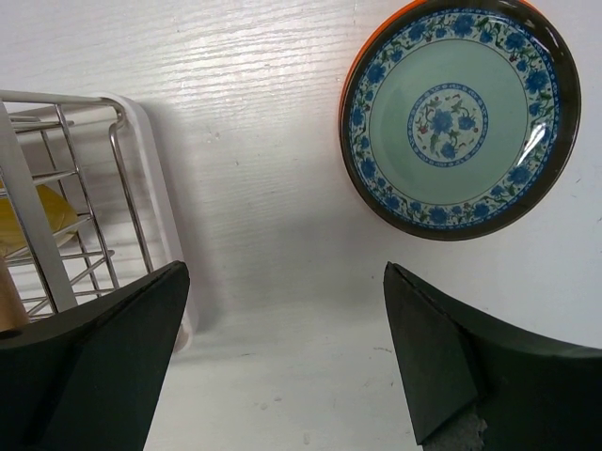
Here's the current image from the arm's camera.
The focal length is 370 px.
Left or right in the image: which way should the white drip tray at (155, 179) be moved to line up with the gripper?
right
in this photo, which way does the teal flowered plate at (461, 116) have to slide to end up at the white drip tray at (155, 179): right or left?
left
Would a 9 inches forward shift leave the gripper's fingertips short of the teal flowered plate at (461, 116)?
no
Is advancing the gripper 3.1 inches too little to take its fingertips up to the white drip tray at (155, 179)?
yes
